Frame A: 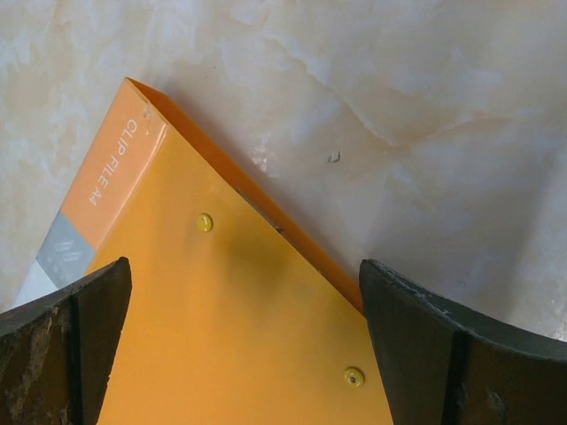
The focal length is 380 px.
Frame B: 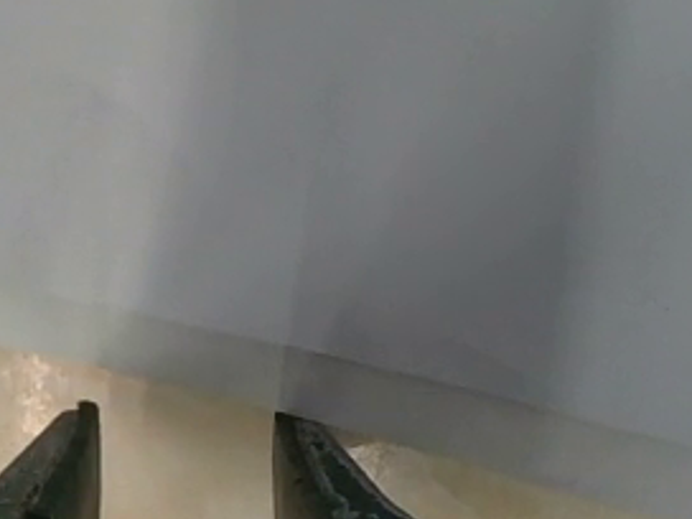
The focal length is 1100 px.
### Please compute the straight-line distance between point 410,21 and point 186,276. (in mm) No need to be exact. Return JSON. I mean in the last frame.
{"value_mm": 45}

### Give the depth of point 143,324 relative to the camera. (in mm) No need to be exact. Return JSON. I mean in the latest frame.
{"value_mm": 148}

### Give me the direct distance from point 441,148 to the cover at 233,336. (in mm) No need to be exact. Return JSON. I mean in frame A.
{"value_mm": 115}

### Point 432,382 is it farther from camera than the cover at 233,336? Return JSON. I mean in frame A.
{"value": false}

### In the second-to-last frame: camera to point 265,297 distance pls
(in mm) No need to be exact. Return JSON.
{"value_mm": 160}

